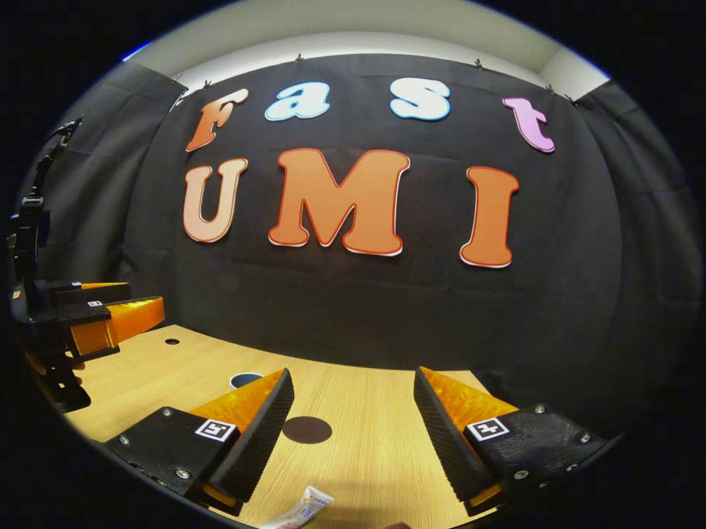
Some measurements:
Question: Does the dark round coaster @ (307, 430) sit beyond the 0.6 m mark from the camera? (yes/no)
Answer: no

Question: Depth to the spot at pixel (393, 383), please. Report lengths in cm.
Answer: 52.0 cm

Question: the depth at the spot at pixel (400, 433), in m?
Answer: 0.313 m

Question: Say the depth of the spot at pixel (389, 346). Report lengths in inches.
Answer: 23.9 in

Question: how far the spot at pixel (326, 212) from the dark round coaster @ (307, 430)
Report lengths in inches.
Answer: 22.0 in

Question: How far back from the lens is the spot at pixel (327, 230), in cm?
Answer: 59.1 cm

